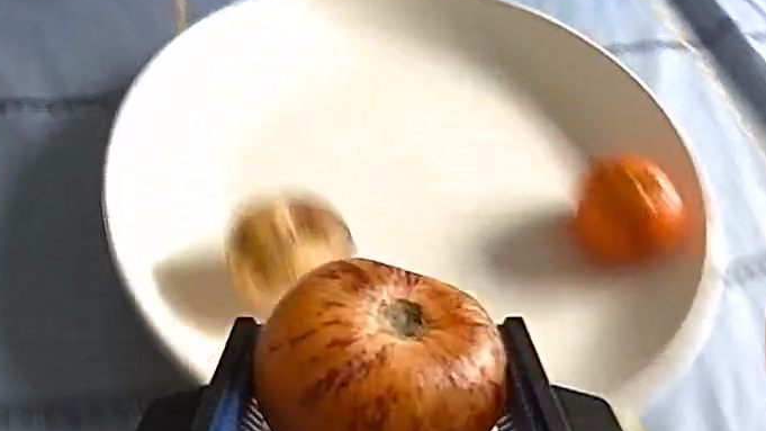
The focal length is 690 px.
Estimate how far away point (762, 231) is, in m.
0.321
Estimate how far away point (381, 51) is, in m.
0.360
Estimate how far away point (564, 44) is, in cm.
35.4
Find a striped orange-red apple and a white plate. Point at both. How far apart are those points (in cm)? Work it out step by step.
Striped orange-red apple: at (383, 367), depth ≈ 9.7 cm
White plate: at (388, 57), depth ≈ 35.9 cm
Difference in the image plane ≈ 8.6 cm
Depth difference = 35.9 - 9.7 = 26.2 cm
Distance = √(difference in the image plane² + depth difference²) = √(8.6² + 26.2²) = 27.6 cm
